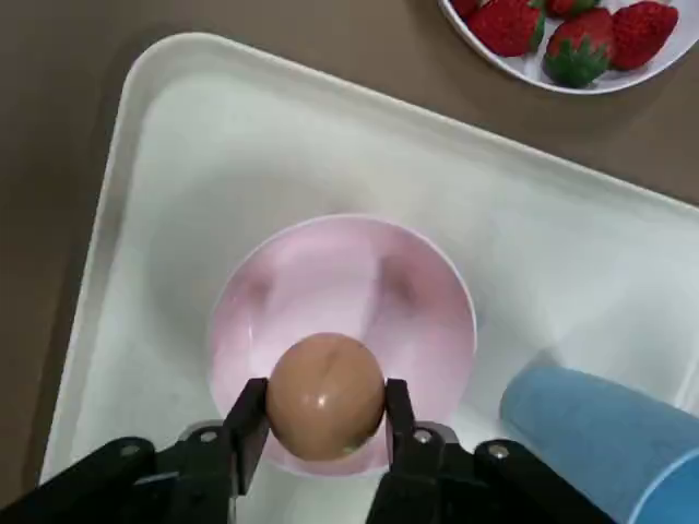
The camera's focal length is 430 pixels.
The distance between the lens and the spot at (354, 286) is 21.7 cm.
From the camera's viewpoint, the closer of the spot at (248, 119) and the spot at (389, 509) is the spot at (389, 509).
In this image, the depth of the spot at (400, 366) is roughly 22.3 cm.
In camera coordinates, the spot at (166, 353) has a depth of 20.8 cm.
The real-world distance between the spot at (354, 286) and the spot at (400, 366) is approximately 4.9 cm.
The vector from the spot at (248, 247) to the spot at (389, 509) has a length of 15.2 cm.
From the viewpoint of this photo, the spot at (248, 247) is 20.7 cm away.
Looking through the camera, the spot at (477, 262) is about 23.3 cm away.
